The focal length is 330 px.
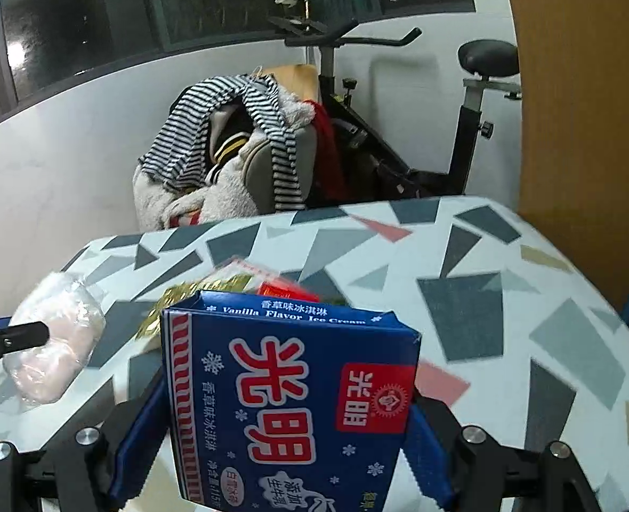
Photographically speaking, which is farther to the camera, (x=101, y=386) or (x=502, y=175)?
(x=502, y=175)

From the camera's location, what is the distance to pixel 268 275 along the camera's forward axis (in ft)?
1.427

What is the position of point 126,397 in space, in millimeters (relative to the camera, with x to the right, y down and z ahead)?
(-198, 148, 283)

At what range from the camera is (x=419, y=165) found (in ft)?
4.303

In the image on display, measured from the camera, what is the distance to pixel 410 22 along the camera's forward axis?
3.309 feet

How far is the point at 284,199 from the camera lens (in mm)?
847

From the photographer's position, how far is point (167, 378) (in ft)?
0.299

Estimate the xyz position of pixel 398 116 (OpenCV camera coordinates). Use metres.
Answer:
(0.366, -0.598, 1.285)

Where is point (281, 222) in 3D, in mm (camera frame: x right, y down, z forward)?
(-61, -62, 608)

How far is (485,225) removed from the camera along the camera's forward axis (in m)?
0.497

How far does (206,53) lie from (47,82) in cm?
68.4

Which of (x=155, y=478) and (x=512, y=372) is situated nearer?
(x=155, y=478)

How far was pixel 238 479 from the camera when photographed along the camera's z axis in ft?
0.295

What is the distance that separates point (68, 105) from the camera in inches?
32.95

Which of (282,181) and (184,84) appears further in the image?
(184,84)

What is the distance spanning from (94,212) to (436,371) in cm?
123.5

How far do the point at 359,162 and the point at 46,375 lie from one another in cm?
116.9

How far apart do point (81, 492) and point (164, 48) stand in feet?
5.106

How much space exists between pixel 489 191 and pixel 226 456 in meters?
1.283

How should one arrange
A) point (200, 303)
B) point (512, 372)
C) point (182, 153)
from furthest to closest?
point (182, 153) → point (512, 372) → point (200, 303)

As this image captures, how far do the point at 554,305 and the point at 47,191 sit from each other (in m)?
1.388

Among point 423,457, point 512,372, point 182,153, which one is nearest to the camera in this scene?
point 423,457

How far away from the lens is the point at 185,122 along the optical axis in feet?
2.988
